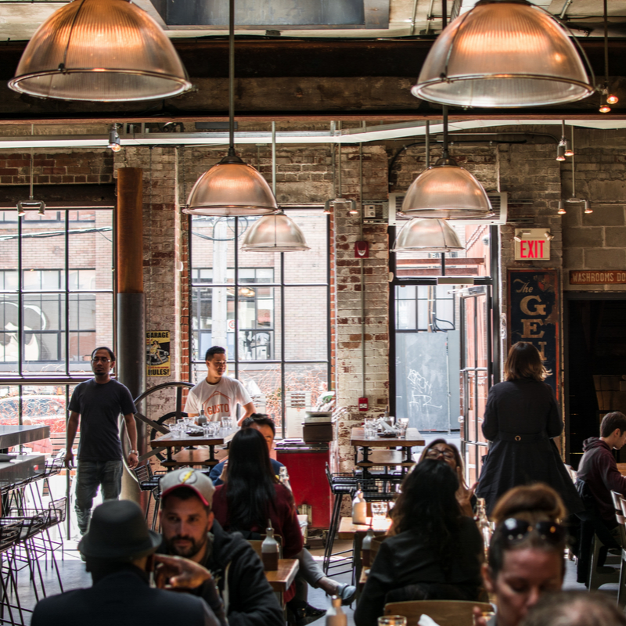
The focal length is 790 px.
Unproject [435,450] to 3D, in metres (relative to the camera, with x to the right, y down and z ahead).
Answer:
(0.66, 0.73, 4.21)

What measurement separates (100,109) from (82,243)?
3.56m

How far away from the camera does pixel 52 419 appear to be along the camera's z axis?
311 inches

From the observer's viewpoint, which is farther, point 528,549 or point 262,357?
point 262,357

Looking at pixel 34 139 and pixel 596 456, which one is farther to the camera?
pixel 34 139

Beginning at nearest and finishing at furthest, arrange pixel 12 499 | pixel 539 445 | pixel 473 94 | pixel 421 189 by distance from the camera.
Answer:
pixel 473 94 < pixel 421 189 < pixel 539 445 < pixel 12 499

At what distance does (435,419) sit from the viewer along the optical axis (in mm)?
12953

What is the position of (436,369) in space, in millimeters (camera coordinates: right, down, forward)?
(1981, 912, 12641)

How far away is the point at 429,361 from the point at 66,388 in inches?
254

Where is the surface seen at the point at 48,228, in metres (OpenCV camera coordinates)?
(-2.69, -0.85, 7.98)

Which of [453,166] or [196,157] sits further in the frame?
[196,157]

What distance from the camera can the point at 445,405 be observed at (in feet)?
42.4

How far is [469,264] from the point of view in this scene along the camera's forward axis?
8.27 m

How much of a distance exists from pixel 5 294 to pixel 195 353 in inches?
79.5

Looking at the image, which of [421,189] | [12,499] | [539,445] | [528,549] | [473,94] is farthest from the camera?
[12,499]

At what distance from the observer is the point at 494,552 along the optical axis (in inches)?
79.8

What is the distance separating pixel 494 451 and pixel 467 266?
361cm

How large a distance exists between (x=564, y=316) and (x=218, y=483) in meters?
4.50

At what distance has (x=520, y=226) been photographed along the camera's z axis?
7.64 m

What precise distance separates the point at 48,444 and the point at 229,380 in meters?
2.53

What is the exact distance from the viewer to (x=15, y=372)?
7.92 meters

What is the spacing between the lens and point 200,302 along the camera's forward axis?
7.91m

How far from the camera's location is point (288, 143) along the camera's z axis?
772cm
